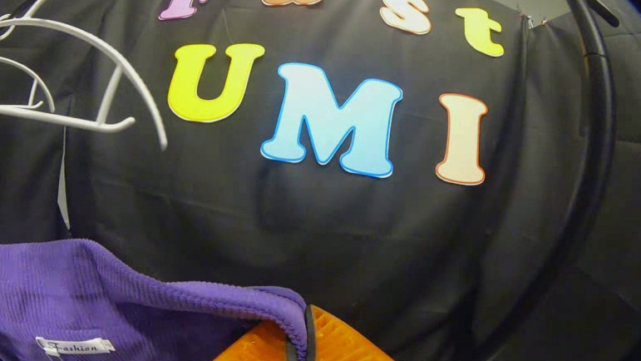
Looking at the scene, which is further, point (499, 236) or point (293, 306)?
point (499, 236)

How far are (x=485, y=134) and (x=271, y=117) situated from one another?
0.73 meters

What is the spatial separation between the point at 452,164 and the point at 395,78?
0.36 metres

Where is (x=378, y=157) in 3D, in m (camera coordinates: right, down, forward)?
(0.169, -0.075, 0.755)

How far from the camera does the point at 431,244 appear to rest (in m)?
0.79

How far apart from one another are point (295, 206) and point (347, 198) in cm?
14.7

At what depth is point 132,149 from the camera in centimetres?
70.6

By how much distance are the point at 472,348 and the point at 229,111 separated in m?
1.17

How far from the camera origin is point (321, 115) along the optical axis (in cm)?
73.6

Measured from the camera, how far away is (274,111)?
29.32 inches

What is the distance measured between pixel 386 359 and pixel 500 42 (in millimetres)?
1248

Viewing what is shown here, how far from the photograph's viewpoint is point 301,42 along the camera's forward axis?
754 mm

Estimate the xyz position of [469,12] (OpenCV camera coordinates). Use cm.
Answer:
(63.3, -78.9, 76.5)

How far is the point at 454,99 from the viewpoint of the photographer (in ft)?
2.60

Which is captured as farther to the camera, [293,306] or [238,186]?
[238,186]

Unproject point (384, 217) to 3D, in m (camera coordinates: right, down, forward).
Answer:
(0.189, 0.122, 0.760)

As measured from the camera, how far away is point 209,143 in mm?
732

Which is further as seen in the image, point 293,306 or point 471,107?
point 471,107

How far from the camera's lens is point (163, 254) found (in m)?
0.71

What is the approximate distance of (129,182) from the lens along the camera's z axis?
70.2 centimetres

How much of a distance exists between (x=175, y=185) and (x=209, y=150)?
0.16 metres
